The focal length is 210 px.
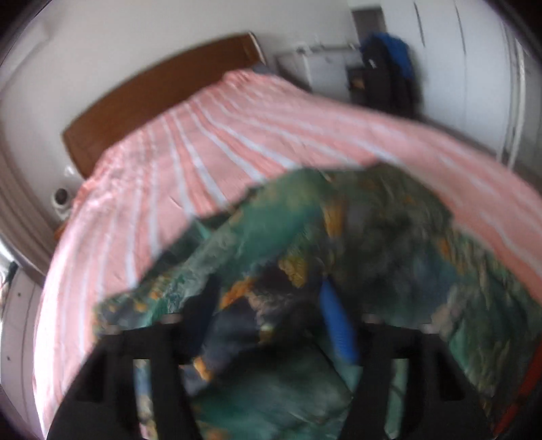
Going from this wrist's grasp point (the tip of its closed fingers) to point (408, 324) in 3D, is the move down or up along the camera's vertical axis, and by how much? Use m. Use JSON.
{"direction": "down", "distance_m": 0.076}

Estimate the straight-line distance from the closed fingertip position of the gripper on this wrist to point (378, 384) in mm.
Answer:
93

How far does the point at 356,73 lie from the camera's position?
1464 mm

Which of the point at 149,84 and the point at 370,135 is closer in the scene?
the point at 370,135

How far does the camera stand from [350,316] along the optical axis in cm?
8.3

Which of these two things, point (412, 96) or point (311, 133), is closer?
point (311, 133)

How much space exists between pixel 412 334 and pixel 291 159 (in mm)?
527

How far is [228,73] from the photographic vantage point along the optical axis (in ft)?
4.48

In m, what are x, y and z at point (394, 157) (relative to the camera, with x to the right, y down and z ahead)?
(0.299, -0.161, 0.427)

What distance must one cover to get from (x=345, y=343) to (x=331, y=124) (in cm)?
71.1

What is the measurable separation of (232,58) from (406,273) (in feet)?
6.23

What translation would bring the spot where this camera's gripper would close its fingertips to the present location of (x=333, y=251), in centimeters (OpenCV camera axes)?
(8.2, 0.0, 13.4)

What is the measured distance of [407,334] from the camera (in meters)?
0.07

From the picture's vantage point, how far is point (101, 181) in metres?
1.05

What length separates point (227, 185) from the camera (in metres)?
0.54

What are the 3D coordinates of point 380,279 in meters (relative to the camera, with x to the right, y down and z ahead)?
(0.136, 0.067, 0.228)

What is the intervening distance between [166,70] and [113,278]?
164.5 centimetres

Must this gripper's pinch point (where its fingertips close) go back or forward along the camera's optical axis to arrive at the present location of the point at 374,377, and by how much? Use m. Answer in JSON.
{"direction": "back", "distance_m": 0.081}

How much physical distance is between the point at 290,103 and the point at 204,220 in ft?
2.89

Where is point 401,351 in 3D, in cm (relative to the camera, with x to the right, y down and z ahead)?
(5.4, 5.2, 6.2)

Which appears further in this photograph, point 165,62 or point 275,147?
point 165,62

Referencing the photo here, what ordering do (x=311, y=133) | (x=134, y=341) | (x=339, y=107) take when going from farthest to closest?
(x=339, y=107)
(x=311, y=133)
(x=134, y=341)

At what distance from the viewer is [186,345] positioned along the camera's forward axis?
0.225 feet

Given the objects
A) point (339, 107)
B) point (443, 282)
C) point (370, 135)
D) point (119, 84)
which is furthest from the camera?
point (119, 84)

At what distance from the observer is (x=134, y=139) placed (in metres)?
1.19

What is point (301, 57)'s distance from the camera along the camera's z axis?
1280mm

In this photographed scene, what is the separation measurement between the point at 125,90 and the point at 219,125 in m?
1.05
